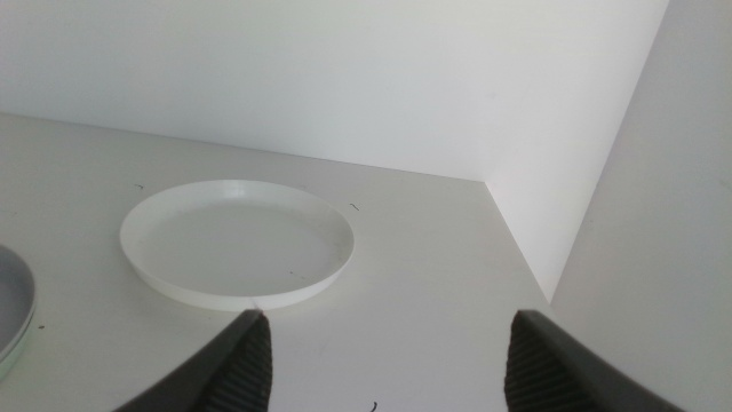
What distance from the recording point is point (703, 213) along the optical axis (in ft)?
1.575

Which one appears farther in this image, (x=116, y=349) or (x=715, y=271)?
(x=715, y=271)

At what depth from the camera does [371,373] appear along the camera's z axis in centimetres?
33.5

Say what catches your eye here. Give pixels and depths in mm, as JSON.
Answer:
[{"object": "white bowl", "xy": [238, 243], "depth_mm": 446}, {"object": "wall", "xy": [342, 69], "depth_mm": 595}, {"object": "grey bowl", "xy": [14, 308], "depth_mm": 322}]

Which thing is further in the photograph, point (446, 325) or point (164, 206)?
point (164, 206)

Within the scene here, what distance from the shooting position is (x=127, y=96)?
613mm

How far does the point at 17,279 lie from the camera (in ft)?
1.109

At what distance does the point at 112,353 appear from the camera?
1.045 feet

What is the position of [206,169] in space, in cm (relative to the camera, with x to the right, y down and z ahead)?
(-17.7, -3.9, 57.2)

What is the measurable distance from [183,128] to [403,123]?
267 mm

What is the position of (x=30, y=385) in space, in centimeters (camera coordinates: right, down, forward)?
(-18.7, 10.0, 28.8)

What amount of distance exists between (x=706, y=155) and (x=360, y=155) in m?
0.364

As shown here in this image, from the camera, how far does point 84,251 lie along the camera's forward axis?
0.406m

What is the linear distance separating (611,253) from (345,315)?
0.388 meters

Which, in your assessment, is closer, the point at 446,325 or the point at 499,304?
the point at 446,325

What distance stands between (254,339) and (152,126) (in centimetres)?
59.3

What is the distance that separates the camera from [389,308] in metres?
0.399

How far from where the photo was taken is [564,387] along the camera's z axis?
0.295 feet
